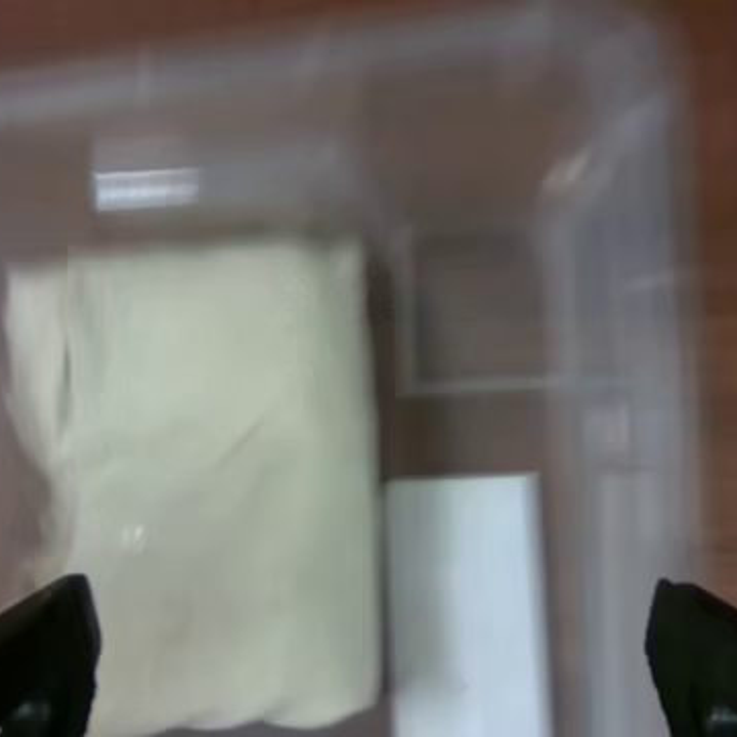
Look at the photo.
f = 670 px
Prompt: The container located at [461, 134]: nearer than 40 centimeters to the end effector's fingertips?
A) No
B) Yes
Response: B

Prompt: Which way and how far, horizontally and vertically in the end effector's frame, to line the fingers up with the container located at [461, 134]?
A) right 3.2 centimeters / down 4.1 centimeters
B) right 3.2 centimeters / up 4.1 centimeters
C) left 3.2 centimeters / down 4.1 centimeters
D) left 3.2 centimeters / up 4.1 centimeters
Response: B

